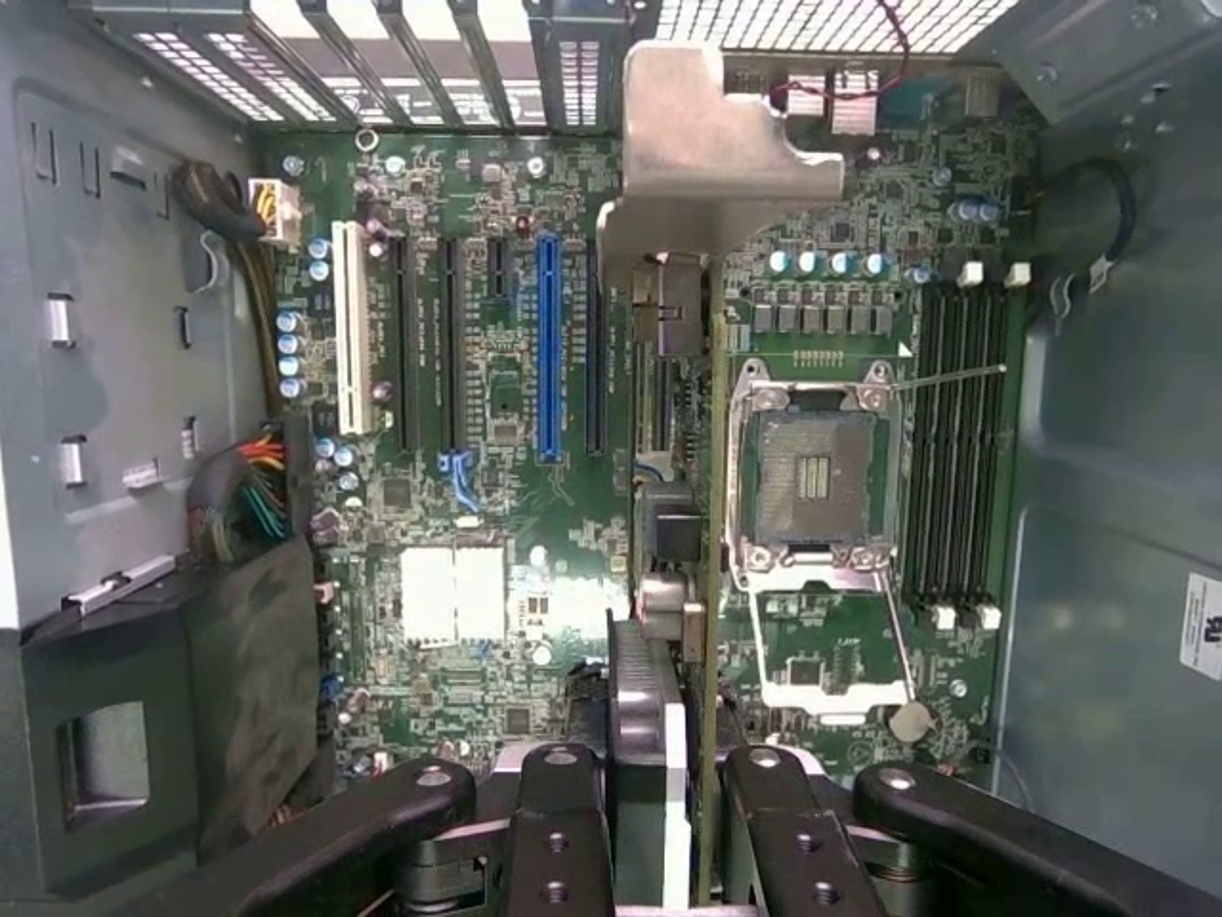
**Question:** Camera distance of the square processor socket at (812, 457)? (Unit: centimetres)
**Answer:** 32.9 centimetres

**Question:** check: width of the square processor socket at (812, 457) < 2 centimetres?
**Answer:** no

